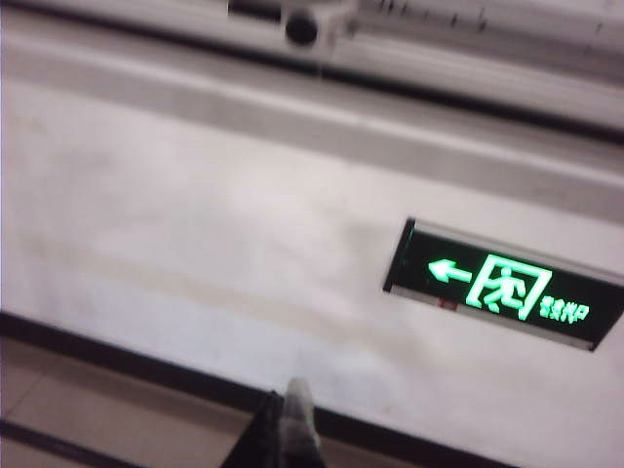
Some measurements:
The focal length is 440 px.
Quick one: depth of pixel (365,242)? 0.729 m
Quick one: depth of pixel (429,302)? 0.781 m
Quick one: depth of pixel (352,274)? 0.775 m
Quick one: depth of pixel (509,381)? 0.828 m
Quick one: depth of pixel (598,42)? 0.266 m
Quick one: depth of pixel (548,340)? 0.748 m
